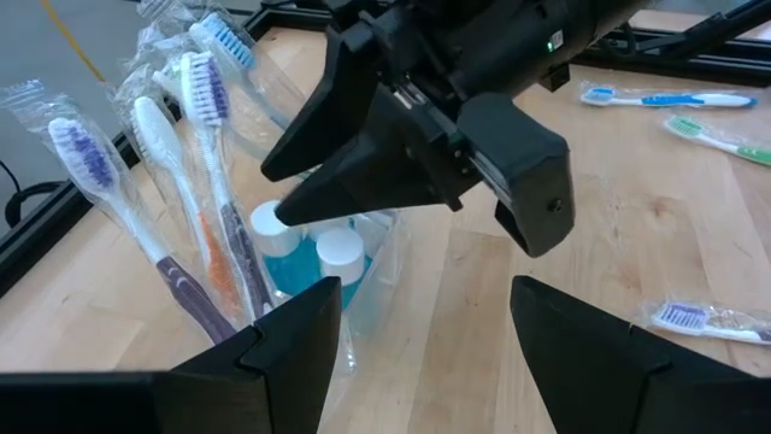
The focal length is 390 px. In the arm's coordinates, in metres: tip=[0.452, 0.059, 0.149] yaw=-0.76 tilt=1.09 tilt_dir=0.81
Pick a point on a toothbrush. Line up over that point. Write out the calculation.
Toothbrush: at (92, 169)
Going straight down, the gripper lands at: (406, 432)
Gap right in the image ≈ -0.120 m
Gap up in the image ≈ 0.050 m
Image right, in the arm's axes = (cos(yaw), sin(yaw)) = (cos(-0.76), sin(-0.76)) = (0.725, -0.689)
Image up, in the arm's axes = (-sin(yaw), cos(yaw)) = (0.689, 0.725)
Move = gap right × image right + gap up × image up = -0.120 × (0.725, -0.689) + 0.050 × (0.689, 0.725) = (-0.053, 0.119) m
Target = tip + move = (0.452, 0.059) + (-0.053, 0.119) = (0.399, 0.178) m
Distance to move = √((-0.053)² + 0.119²) = 0.130 m
Lined up already (within 0.02 m)? 0.130 ≥ 0.02, so no
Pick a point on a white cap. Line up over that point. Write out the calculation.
White cap: at (341, 245)
Going straight down, the gripper lands at: (406, 432)
Gap right in the image ≈ -0.033 m
Gap up in the image ≈ 0.055 m
Image right, in the arm's axes = (cos(yaw), sin(yaw)) = (cos(-0.76), sin(-0.76)) = (0.725, -0.689)
Image up, in the arm's axes = (-sin(yaw), cos(yaw)) = (0.689, 0.725)
Move = gap right × image right + gap up × image up = -0.033 × (0.725, -0.689) + 0.055 × (0.689, 0.725) = (0.014, 0.063) m
Target = tip + move = (0.452, 0.059) + (0.014, 0.063) = (0.466, 0.122) m
Distance to move = √(0.014² + 0.063²) = 0.065 m
Lined up already (within 0.02 m)? 0.065 ≥ 0.02, so no
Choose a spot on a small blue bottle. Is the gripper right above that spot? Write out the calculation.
Small blue bottle: at (287, 248)
Going straight down, the gripper lands at: (406, 432)
Gap right in the image ≈ -0.061 m
Gap up in the image ≈ 0.063 m
Image right, in the arm's axes = (cos(yaw), sin(yaw)) = (cos(-0.76), sin(-0.76)) = (0.725, -0.689)
Image up, in the arm's axes = (-sin(yaw), cos(yaw)) = (0.689, 0.725)
Move = gap right × image right + gap up × image up = -0.061 × (0.725, -0.689) + 0.063 × (0.689, 0.725) = (-0.001, 0.088) m
Target = tip + move = (0.452, 0.059) + (-0.001, 0.088) = (0.451, 0.147) m
Distance to move = √((-0.001)² + 0.088²) = 0.088 m
Lined up (within 0.02 m)? 0.088 ≥ 0.02, so no
